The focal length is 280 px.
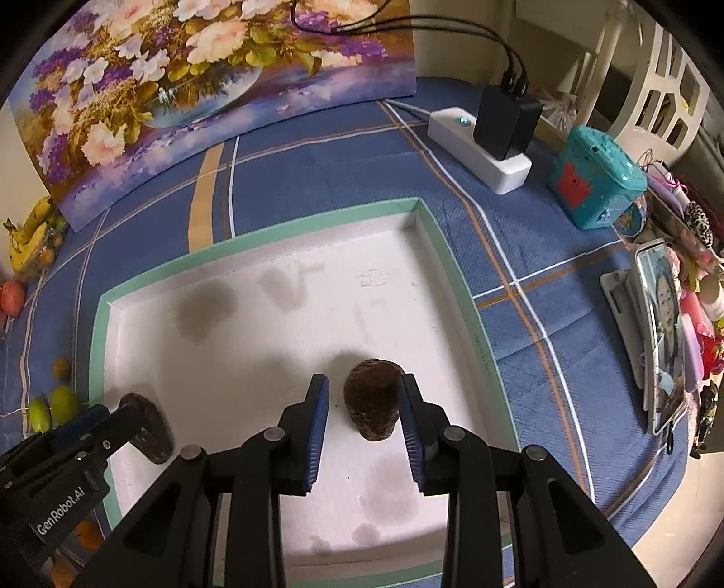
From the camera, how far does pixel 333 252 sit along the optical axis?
20.1 centimetres

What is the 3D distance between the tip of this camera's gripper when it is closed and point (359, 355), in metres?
0.04

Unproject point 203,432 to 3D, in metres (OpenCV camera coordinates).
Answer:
(-0.108, 0.084, 0.155)

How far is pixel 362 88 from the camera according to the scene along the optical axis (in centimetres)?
27.9

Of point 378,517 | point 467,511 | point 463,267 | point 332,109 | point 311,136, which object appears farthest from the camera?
point 332,109

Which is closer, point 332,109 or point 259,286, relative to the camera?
point 259,286

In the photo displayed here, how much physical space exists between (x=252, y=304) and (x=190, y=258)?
0.207 ft

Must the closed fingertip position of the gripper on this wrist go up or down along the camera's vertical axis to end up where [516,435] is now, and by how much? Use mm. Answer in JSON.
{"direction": "down", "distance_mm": 30}

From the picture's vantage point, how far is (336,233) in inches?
7.76

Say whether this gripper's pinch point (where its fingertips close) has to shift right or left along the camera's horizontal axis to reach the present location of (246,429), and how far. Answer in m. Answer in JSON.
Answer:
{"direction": "left", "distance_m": 0.074}

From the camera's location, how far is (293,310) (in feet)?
0.61

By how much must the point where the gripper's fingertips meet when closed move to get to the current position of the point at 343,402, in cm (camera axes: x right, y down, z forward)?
(-1.2, 1.9, 3.2)

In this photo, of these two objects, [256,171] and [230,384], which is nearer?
[230,384]

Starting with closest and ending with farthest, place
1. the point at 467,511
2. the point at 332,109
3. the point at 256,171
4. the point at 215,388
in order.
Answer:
the point at 467,511
the point at 215,388
the point at 256,171
the point at 332,109

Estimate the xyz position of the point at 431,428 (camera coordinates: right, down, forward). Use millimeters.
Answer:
(22, 37, 80)

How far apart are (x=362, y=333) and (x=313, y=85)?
317mm

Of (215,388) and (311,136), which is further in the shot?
(311,136)

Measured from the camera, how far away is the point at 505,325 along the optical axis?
6.88 inches

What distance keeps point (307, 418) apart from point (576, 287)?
22.8cm

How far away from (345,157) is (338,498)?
0.937 feet

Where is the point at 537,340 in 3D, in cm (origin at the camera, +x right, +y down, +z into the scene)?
(12.6, 2.1, 16.8)

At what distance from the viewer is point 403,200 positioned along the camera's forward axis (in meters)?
0.18

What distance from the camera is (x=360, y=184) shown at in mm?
227

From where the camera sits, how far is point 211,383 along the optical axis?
0.552 ft

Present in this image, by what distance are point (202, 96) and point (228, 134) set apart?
0.07 metres

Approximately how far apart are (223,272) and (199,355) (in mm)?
67

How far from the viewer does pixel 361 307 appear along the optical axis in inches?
7.24
